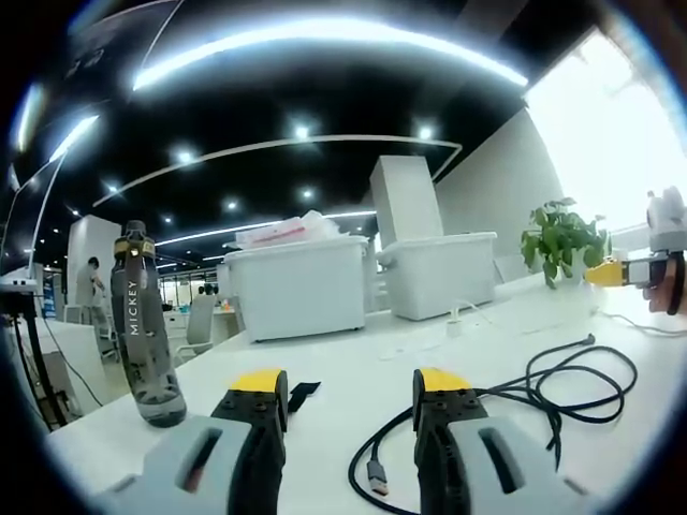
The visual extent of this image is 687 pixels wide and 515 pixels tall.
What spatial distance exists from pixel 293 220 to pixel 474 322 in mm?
574

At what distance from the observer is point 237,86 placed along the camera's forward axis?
1623mm

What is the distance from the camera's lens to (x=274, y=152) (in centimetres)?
291.7

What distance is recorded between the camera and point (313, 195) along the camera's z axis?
4.363m

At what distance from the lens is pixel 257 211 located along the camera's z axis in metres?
4.499

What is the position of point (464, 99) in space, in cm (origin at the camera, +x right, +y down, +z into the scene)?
(139.8, -201.0, 200.7)

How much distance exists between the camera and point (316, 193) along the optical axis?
4309mm

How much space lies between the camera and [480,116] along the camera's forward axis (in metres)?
2.256

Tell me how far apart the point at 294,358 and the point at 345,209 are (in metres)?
4.721

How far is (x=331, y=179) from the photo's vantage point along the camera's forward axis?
3912mm

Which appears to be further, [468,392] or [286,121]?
[286,121]

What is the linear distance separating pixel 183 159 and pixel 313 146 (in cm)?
192.7

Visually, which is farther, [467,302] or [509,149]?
[509,149]

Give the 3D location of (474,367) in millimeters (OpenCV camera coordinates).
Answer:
(172, 148, 257)

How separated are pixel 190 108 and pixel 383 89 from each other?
2.255 m

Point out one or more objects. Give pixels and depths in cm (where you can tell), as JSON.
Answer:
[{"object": "potted plant", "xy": [564, 241]}, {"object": "white desk", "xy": [354, 370], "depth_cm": 34.3}, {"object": "black Velcro strap", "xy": [302, 395], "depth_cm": 26.2}, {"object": "dark water bottle", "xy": [144, 327]}, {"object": "black data cable", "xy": [558, 392]}]

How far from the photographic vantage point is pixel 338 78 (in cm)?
181.8

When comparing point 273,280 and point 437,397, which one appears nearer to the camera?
point 437,397
